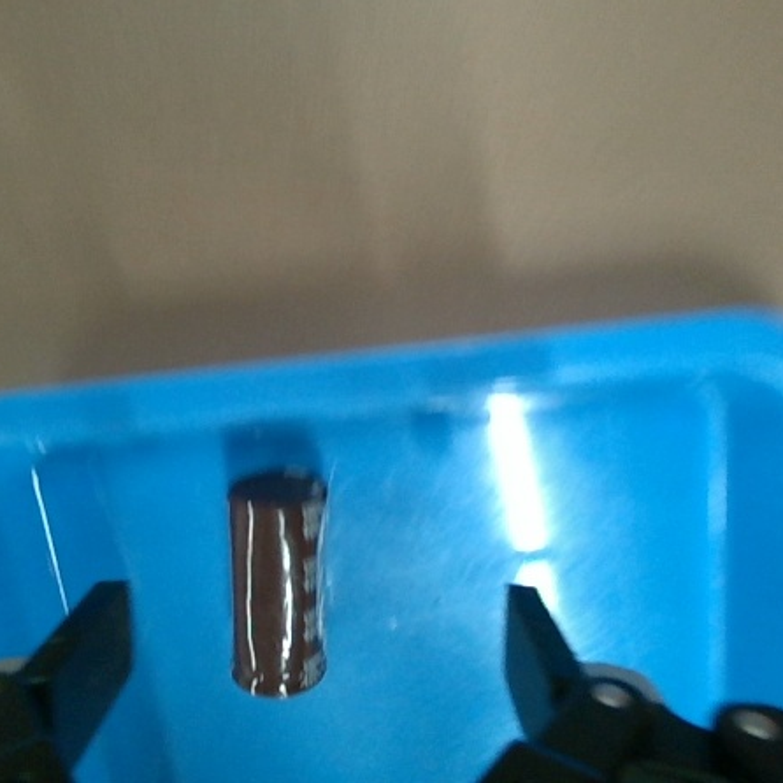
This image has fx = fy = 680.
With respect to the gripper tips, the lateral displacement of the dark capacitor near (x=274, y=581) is 1.3 cm to the left.
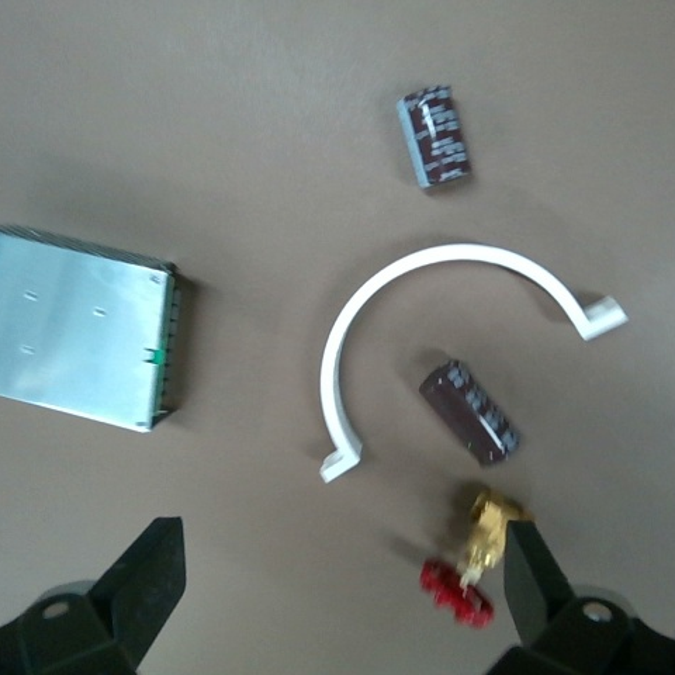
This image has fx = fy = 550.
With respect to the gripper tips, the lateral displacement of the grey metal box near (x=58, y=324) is 17.4 cm to the left.
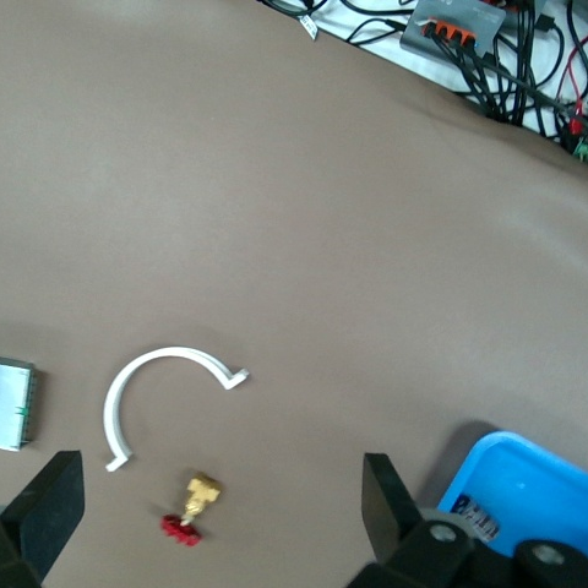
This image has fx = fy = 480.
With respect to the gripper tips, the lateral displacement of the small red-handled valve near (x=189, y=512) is 6.4 cm to the left.
